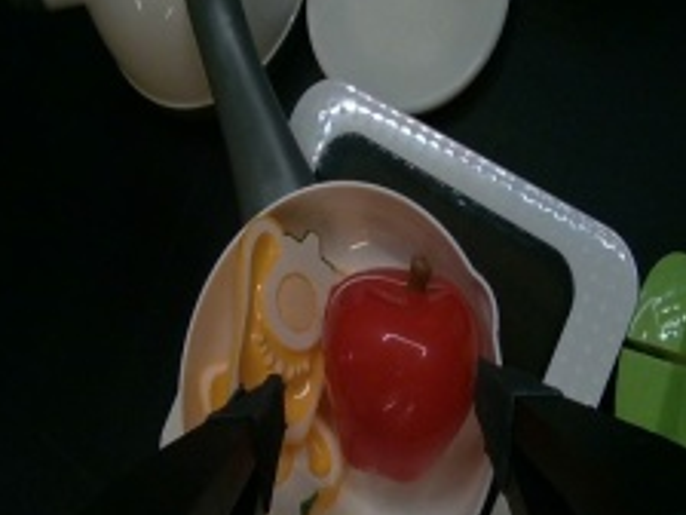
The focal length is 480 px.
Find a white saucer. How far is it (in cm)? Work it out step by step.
Position in the image: (408, 26)
Edges: (310, 27), (500, 27)
Apparent size = 500 − 310 = 190 px
True size ≈ 9.5 cm
Distance from the camera = focal length × true size / apparent size = 480 × 9.5 / 190 = 24.0 cm
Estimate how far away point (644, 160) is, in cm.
20.9
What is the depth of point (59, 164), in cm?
28.4
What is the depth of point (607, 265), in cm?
18.9
